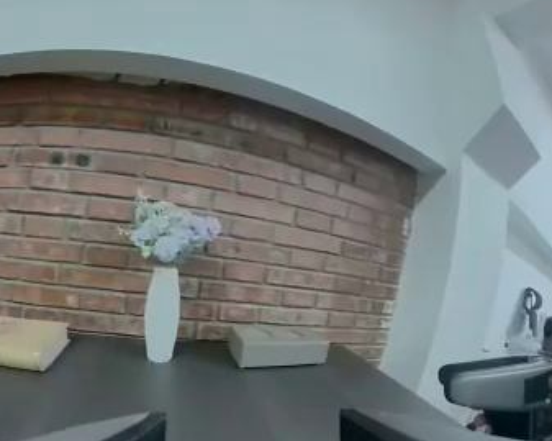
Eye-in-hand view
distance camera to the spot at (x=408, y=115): 746 millimeters
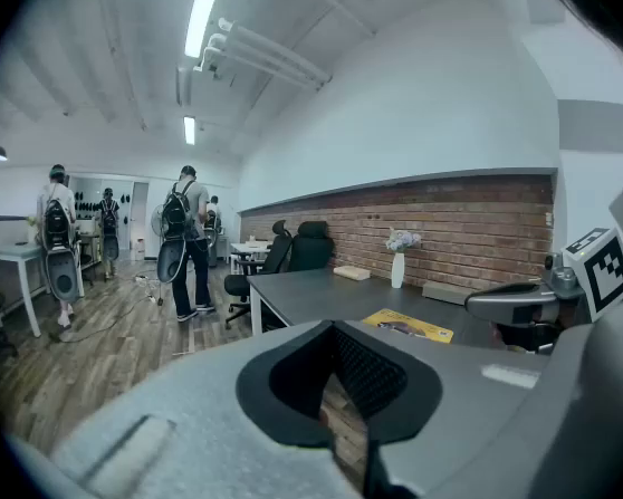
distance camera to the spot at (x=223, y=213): 4552 millimeters
